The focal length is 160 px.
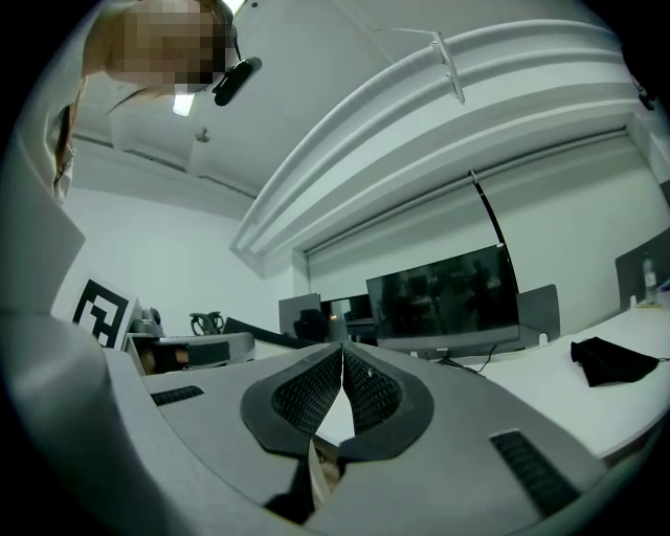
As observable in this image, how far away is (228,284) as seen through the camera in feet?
6.009

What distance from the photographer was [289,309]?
1318mm

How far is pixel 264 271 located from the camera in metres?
2.238

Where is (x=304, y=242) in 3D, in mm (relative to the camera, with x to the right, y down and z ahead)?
(-395, -267, 1633)

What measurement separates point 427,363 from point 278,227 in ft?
6.448

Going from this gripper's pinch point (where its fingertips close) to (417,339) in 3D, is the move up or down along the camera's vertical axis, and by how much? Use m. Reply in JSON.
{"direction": "down", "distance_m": 0.257}

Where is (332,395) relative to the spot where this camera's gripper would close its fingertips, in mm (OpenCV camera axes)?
(1, 34, -17)

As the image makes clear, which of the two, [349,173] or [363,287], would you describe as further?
[363,287]

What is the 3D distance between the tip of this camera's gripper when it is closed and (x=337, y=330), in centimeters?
102.4

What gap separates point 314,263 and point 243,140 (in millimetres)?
2020

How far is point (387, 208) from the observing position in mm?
1177

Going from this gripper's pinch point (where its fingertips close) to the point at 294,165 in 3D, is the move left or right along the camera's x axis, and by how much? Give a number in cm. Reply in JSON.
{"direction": "left", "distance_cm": 30.7}

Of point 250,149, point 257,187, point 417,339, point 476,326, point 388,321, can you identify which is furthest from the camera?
point 257,187

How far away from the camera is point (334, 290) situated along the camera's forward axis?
152.3 centimetres

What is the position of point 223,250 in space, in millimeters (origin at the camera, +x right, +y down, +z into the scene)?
(-1642, -235, 1896)

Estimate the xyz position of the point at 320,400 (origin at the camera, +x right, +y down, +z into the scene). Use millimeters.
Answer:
(-12, 80, 78)

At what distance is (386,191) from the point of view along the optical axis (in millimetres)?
1007

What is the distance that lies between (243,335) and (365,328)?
131.0 centimetres

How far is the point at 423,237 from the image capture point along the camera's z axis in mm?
1020

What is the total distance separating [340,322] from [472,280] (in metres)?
0.816

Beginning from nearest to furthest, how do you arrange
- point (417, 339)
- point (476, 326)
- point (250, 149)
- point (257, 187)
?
point (476, 326), point (417, 339), point (250, 149), point (257, 187)

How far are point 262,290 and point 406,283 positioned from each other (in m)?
2.072

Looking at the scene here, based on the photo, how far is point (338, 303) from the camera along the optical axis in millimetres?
1598

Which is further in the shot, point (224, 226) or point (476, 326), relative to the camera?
point (224, 226)

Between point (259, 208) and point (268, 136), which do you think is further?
point (268, 136)

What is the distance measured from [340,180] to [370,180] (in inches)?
9.07

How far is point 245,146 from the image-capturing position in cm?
171.8
